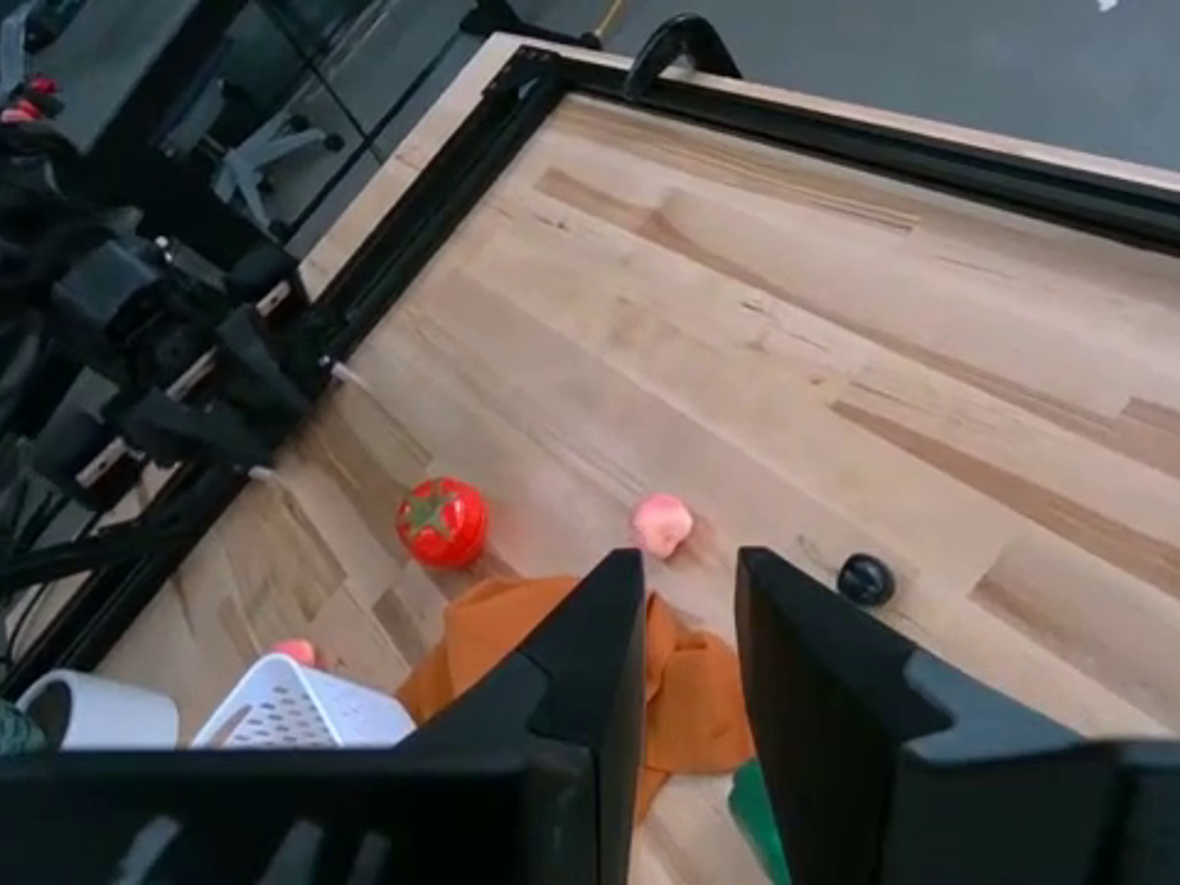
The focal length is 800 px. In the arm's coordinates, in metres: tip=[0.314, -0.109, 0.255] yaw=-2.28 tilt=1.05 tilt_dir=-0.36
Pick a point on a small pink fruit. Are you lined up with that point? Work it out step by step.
Small pink fruit: pixel (664, 519)
Spot straight below the gripper: (1016, 827)
Error right in the picture ≈ -0.130 m
Error up in the picture ≈ 0.155 m
Picture right, in the arm's axes = (cos(yaw), sin(yaw)) = (cos(-2.28), sin(-2.28)) = (-0.651, -0.759)
Picture up, in the arm's axes = (-sin(yaw), cos(yaw)) = (0.759, -0.651)
Move = error right × picture right + error up × picture up = -0.130 × (-0.651, -0.759) + 0.155 × (0.759, -0.651) = (0.202, -0.002) m
New position = tip + move = (0.314, -0.109) + (0.202, -0.002) = (0.516, -0.111) m
Distance to move = √(0.202² + (-0.002)²) = 0.202 m
Lined up (within 0.02 m)? 0.202 ≥ 0.02, so no
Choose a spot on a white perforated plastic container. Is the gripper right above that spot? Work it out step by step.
White perforated plastic container: pixel (357, 711)
Spot straight below the gripper: (1016, 827)
Error right in the picture ≈ -0.282 m
Error up in the picture ≈ 0.065 m
Picture right, in the arm's axes = (cos(yaw), sin(yaw)) = (cos(-2.28), sin(-2.28)) = (-0.651, -0.759)
Picture up, in the arm's axes = (-sin(yaw), cos(yaw)) = (0.759, -0.651)
Move = error right × picture right + error up × picture up = -0.282 × (-0.651, -0.759) + 0.065 × (0.759, -0.651) = (0.233, 0.172) m
New position = tip + move = (0.314, -0.109) + (0.233, 0.172) = (0.547, 0.063) m
Distance to move = √(0.233² + 0.172²) = 0.290 m
Lined up (within 0.02 m)? 0.290 ≥ 0.02, so no
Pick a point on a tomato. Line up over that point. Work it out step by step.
Tomato: pixel (441, 519)
Spot straight below the gripper: (1016, 827)
Error right in the picture ≈ -0.264 m
Error up in the picture ≈ 0.179 m
Picture right, in the arm's axes = (cos(yaw), sin(yaw)) = (cos(-2.28), sin(-2.28)) = (-0.651, -0.759)
Picture up, in the arm's axes = (-sin(yaw), cos(yaw)) = (0.759, -0.651)
Move = error right × picture right + error up × picture up = -0.264 × (-0.651, -0.759) + 0.179 × (0.759, -0.651) = (0.308, 0.084) m
New position = tip + move = (0.314, -0.109) + (0.308, 0.084) = (0.622, -0.025) m
Distance to move = √(0.308² + 0.084²) = 0.319 m
Already lined up (within 0.02 m)? 0.319 ≥ 0.02, so no
